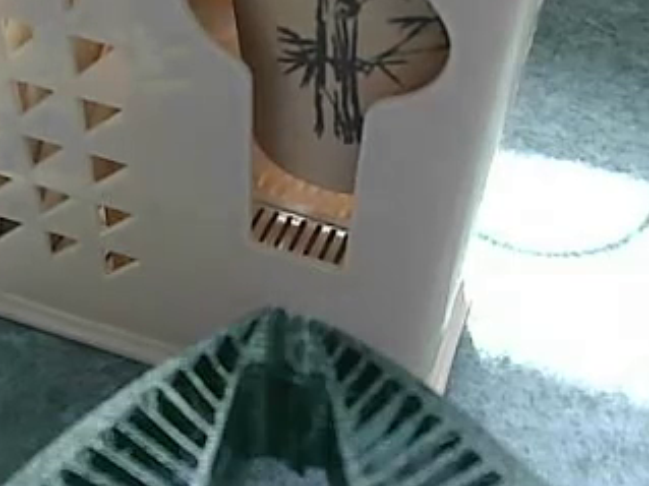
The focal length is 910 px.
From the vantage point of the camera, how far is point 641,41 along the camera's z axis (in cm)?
37.9

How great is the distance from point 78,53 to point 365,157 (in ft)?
0.20

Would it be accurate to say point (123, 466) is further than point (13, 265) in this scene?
No

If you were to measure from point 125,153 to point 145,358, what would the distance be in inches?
2.66

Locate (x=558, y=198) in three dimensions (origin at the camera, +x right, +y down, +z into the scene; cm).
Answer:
(7.8, -1.5, 30.5)

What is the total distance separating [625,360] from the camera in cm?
25.8

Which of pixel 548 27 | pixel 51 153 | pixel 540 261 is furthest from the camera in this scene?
pixel 548 27

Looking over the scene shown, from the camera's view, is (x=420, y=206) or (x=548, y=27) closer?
(x=420, y=206)

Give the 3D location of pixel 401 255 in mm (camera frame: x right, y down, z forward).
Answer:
(16, 3, 191)

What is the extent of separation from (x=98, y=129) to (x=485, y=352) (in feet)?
0.41

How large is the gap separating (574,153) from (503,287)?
0.245 feet

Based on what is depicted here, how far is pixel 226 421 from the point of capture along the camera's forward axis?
0.11m

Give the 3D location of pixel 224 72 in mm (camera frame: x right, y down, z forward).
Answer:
(-19, -32, 171)

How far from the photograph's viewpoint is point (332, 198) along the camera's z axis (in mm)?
196

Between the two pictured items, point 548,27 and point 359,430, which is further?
point 548,27

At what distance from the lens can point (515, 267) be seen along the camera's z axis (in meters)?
0.28

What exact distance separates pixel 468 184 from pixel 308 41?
4.2 cm

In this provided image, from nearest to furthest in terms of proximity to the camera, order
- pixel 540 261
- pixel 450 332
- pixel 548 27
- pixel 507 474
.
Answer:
pixel 507 474 → pixel 450 332 → pixel 540 261 → pixel 548 27

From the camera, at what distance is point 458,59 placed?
0.15m

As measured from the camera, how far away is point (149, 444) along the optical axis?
10.4 cm

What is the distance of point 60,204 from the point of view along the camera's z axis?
0.714 feet

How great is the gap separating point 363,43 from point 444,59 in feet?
0.05

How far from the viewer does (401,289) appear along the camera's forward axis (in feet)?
0.66
